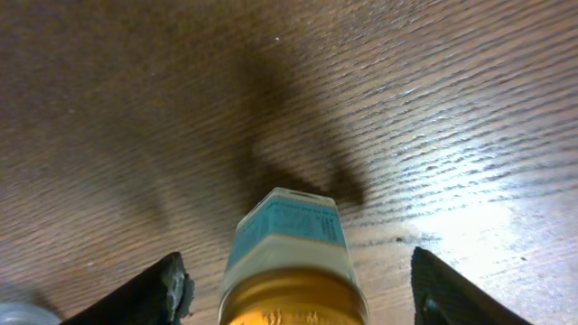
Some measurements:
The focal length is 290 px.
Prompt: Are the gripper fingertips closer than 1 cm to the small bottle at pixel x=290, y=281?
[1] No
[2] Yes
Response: 1

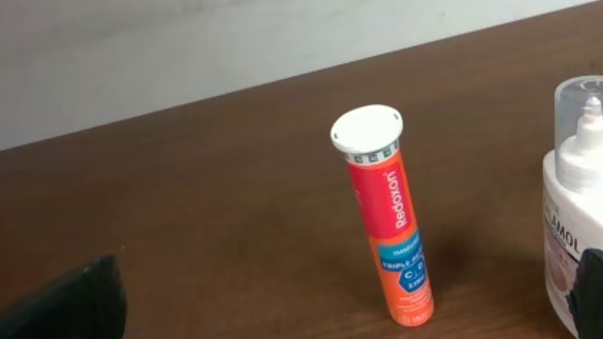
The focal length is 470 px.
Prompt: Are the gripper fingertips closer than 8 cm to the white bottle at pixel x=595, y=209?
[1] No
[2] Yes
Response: 1

